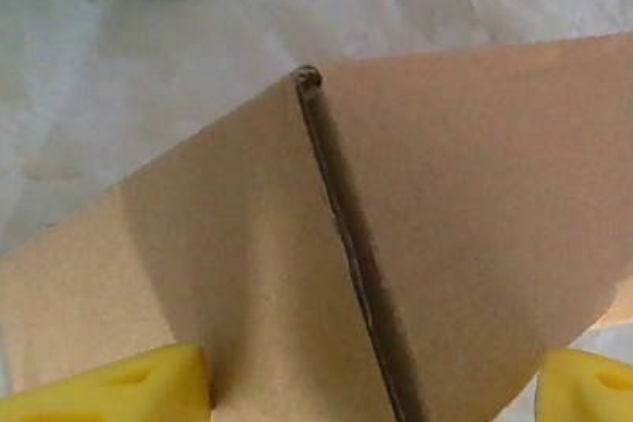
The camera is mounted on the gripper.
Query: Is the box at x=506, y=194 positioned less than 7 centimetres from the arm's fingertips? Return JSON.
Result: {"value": true}
